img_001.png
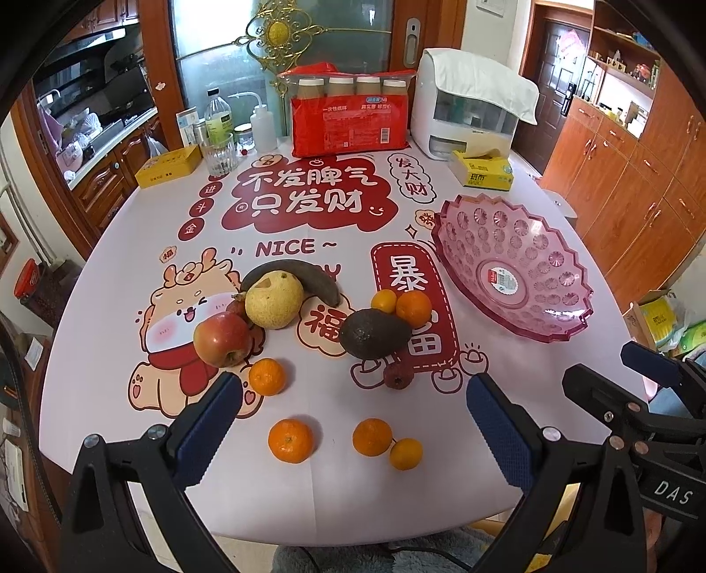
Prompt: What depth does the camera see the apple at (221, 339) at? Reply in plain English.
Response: The apple at (221, 339) lies at roughly 25.8 centimeters from the camera.

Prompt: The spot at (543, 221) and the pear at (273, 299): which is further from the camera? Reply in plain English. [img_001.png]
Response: When the spot at (543, 221) and the pear at (273, 299) are compared by camera distance, the farther is the spot at (543, 221).

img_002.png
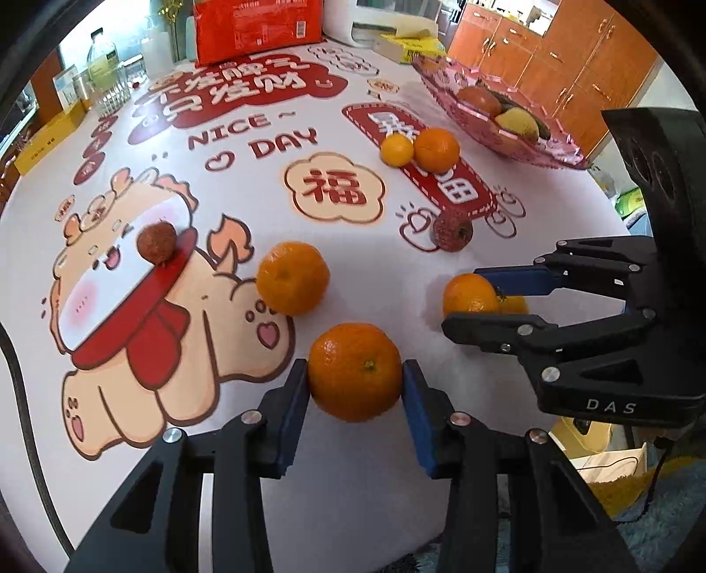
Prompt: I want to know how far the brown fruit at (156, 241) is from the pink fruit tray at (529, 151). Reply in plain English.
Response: The direct distance between the brown fruit at (156, 241) and the pink fruit tray at (529, 151) works out to 33.6 centimeters.

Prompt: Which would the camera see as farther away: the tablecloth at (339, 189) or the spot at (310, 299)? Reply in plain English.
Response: Depth comparison of the tablecloth at (339, 189) and the spot at (310, 299): the farther is the tablecloth at (339, 189).

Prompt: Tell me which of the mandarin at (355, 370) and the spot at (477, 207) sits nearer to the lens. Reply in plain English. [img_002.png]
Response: Measured from the camera, the closer of the mandarin at (355, 370) and the spot at (477, 207) is the mandarin at (355, 370).

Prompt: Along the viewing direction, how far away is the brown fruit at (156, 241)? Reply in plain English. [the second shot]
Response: The brown fruit at (156, 241) appears at a camera distance of 14.0 centimeters.

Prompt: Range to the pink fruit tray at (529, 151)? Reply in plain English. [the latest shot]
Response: Along the camera's viewing axis, the pink fruit tray at (529, 151) is 20.4 centimeters out.

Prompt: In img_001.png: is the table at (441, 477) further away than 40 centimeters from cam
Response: Nope

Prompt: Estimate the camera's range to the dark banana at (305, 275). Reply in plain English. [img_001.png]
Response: Relative to the camera, the dark banana at (305, 275) sits at a depth of 34.2 centimeters.

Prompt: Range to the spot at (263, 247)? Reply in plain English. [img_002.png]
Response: By my estimate, the spot at (263, 247) is 17.7 centimeters from the camera.

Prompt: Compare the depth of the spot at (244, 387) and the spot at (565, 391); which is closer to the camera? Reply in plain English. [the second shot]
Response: For the spot at (244, 387) versus the spot at (565, 391), closer to the camera is the spot at (565, 391).

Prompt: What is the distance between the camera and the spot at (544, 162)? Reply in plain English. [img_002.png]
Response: The range from the camera to the spot at (544, 162) is 21.6 centimeters.

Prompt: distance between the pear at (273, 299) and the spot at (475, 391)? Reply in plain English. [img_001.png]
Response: The segment joining the pear at (273, 299) and the spot at (475, 391) has a length of 23.4 centimeters.

